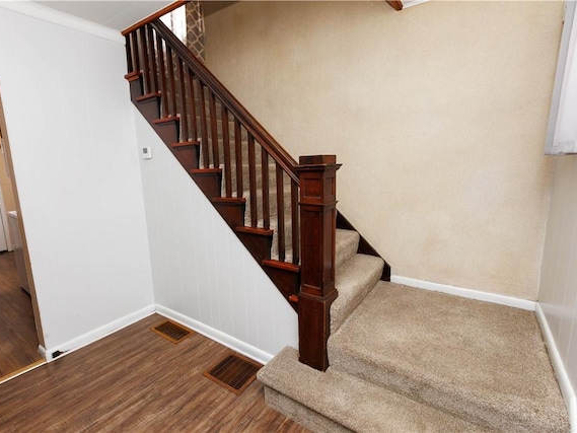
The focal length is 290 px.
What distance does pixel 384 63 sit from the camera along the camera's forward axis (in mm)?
2283

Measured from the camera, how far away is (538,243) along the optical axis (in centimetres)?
199

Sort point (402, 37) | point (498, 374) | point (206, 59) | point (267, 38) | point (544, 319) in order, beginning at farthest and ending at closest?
point (206, 59) → point (267, 38) → point (402, 37) → point (544, 319) → point (498, 374)

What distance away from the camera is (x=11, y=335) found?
2391 mm

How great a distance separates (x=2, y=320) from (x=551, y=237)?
4.42 meters

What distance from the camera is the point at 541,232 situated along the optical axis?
1976 mm

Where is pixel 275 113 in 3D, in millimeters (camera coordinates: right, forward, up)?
(-137, 2923, 1038)

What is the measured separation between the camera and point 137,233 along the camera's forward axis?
2626 mm

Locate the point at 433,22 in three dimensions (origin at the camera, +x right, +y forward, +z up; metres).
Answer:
(1.01, 2.08, 1.36)

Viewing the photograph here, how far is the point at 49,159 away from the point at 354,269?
7.82 feet

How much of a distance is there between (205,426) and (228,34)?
351cm

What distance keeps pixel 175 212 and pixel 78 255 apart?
2.63 feet

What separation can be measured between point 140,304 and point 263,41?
2.84m

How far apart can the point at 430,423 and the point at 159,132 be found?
101 inches

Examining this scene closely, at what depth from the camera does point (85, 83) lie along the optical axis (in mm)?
2175

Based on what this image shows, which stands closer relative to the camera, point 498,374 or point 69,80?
point 498,374

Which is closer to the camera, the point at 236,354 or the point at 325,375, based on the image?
the point at 325,375

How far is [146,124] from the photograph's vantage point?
2.42 meters

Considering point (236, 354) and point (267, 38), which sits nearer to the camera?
point (236, 354)

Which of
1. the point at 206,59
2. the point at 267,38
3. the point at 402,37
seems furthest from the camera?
the point at 206,59

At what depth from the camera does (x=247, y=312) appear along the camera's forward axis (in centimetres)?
210

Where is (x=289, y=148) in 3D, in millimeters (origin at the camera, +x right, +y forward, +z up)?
(5, 2911, 678)

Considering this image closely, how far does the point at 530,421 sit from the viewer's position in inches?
48.6
